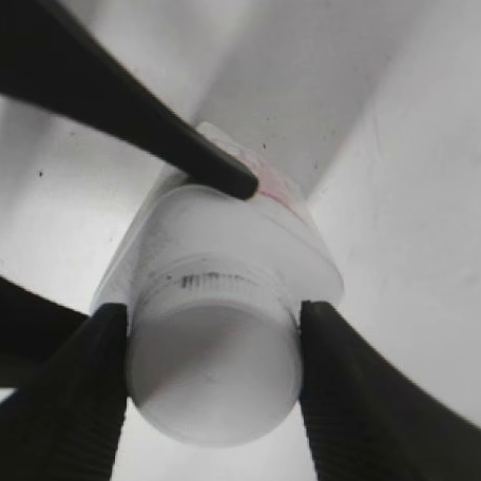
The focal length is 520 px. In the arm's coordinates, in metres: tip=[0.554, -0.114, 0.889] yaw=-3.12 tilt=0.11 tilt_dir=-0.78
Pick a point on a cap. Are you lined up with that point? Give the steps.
Cap: pixel (213, 369)
Spot straight below the gripper: (215, 342)
Gap right in the picture ≈ 0.000 m
Gap up in the picture ≈ 0.003 m
Picture right, in the arm's axes = (cos(yaw), sin(yaw)) = (cos(-3.12), sin(-3.12)) = (-1.000, -0.022)
Picture up, in the arm's axes = (-sin(yaw), cos(yaw)) = (0.022, -1.000)
Move = gap right × picture right + gap up × picture up = 0.000 × (-1.000, -0.022) + 0.003 × (0.022, -1.000) = (0.000, -0.003) m
Goal = tip + move = (0.554, -0.114) + (0.000, -0.003) = (0.554, -0.117) m
Length of the move = √(0.000² + (-0.003)²) = 0.003 m
Lined up (within 0.02 m)? 0.003 < 0.02, so yes
